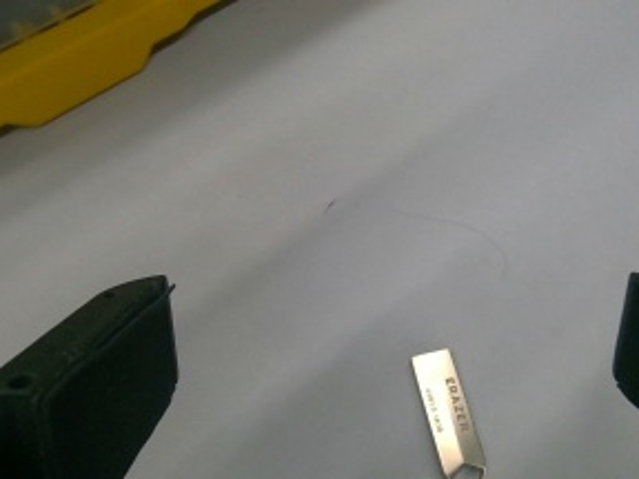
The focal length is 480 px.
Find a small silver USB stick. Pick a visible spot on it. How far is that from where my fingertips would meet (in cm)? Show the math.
Where the fingertips would meet: at (386, 298), depth ≈ 11.4 cm
Small silver USB stick: at (449, 420), depth ≈ 13.7 cm
Ahead = object depth − fingertip depth = 13.7 − 11.4 = 2.3 cm
Right of the fingertips ≈ 2.0 cm
Down from the fingertips ≈ 3.6 cm
Distance = √(ahead² + right² + down²) = √(2.3² + 2.0² + 3.6²) = 4.7 cm
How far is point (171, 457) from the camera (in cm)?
13.6
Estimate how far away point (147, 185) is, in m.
0.180
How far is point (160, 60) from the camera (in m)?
0.209
